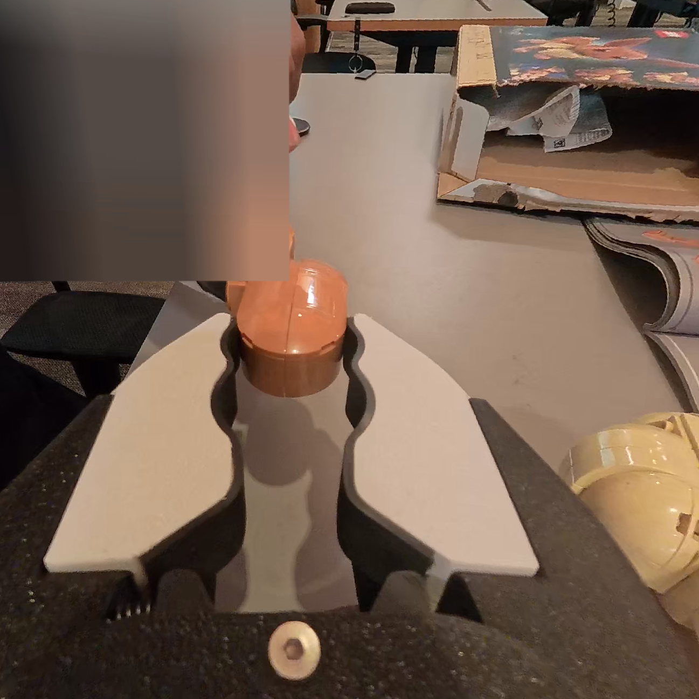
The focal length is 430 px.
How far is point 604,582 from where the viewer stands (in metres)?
0.067

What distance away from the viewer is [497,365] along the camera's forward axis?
0.875 feet

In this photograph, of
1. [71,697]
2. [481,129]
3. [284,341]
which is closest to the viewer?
[71,697]

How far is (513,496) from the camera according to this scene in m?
0.077

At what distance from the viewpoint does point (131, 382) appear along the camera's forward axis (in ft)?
0.300

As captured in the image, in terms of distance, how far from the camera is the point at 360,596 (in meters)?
0.172

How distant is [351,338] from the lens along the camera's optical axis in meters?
0.121

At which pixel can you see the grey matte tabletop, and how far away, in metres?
(476, 310), 0.301 metres

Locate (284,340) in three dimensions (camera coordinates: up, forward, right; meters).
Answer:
(0.003, 0.115, -0.018)

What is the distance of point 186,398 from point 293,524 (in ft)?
0.398

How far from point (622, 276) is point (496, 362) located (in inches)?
5.45

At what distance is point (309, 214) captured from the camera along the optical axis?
38.5 cm

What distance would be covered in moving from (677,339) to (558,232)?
133 millimetres

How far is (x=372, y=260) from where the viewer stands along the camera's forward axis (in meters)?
0.338

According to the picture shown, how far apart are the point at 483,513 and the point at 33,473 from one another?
0.249 feet

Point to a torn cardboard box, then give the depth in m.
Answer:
(616, 147), 0.500 m

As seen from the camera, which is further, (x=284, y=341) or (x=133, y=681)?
(x=284, y=341)

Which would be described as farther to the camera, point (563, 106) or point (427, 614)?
point (563, 106)

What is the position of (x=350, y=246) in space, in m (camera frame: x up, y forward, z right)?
(0.083, 0.349, -0.002)
